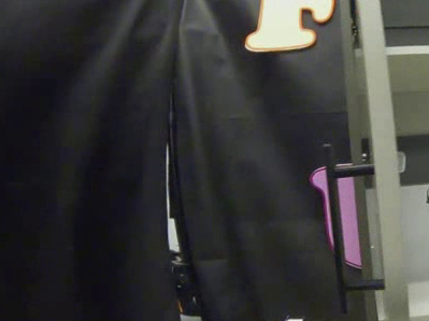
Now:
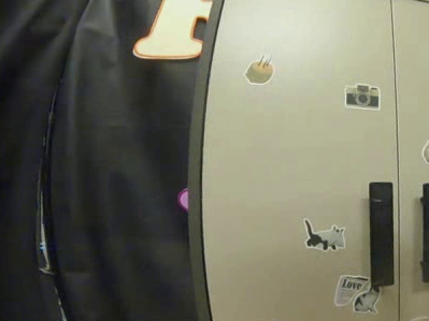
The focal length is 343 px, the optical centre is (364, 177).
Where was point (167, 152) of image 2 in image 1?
[295, 138]
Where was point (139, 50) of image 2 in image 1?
[250, 45]
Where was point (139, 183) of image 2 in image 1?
[270, 168]
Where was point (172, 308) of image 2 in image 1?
[307, 286]
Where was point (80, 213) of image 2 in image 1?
[210, 202]
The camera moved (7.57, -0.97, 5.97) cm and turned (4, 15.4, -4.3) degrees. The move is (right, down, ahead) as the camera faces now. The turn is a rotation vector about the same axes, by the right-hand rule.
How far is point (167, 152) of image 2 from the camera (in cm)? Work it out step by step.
Same point in image 1: (295, 138)
Lens distortion: too large to triangulate
Depth ~ 68.7 cm
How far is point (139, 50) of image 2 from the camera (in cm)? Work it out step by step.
Same point in image 1: (250, 45)
Lens distortion: too large to triangulate
Depth ~ 64.2 cm
